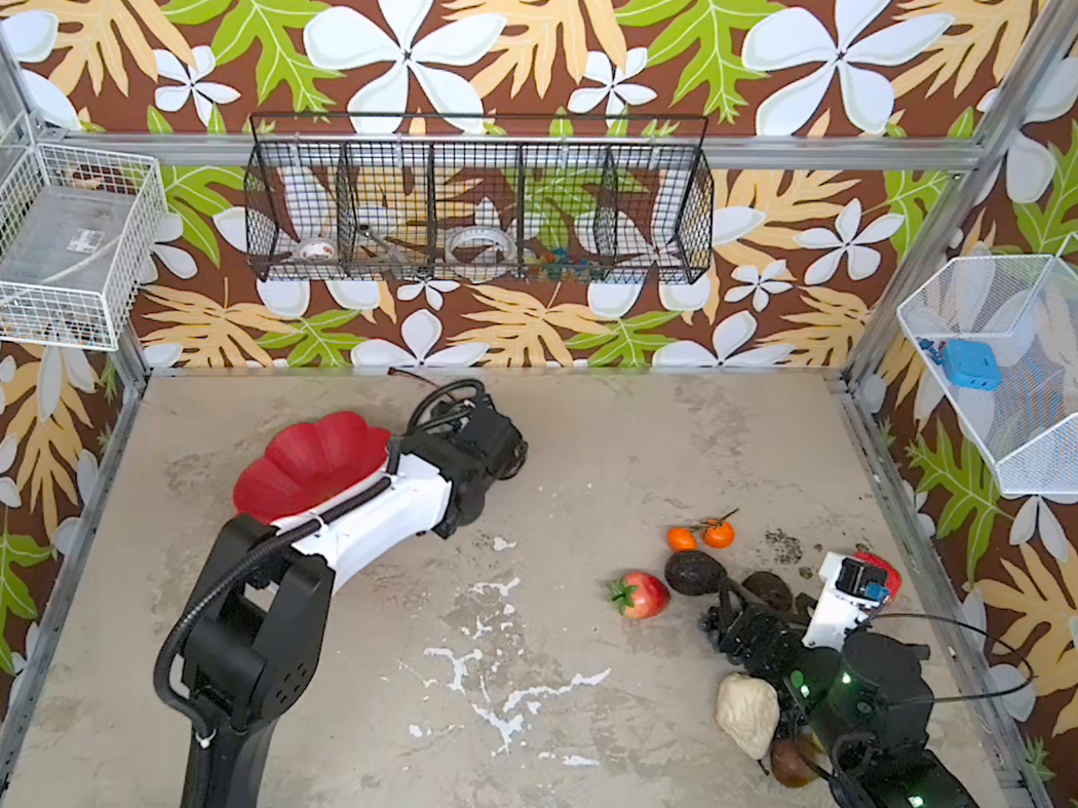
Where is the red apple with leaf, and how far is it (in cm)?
(638, 595), 93.1 cm
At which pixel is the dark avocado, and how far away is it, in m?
(693, 573), 0.943 m
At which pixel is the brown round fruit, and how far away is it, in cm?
(793, 767), 80.4 cm
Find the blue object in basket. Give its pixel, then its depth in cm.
(970, 363), 87.2 cm
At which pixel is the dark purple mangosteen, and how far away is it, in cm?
(768, 585), 93.2 cm
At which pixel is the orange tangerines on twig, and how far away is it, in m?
(718, 533), 1.012 m
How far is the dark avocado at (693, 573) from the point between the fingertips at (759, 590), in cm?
14.2
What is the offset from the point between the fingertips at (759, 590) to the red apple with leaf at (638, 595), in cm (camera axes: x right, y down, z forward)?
-9.9, 3.0, 12.7
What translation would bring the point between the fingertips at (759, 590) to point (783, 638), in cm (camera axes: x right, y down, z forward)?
-2.0, 2.3, -10.8
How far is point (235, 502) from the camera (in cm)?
102.3
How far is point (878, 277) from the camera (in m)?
1.127
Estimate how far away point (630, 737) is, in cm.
87.1
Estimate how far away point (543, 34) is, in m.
0.851
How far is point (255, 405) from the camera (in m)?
1.191
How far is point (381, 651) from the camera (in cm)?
93.2
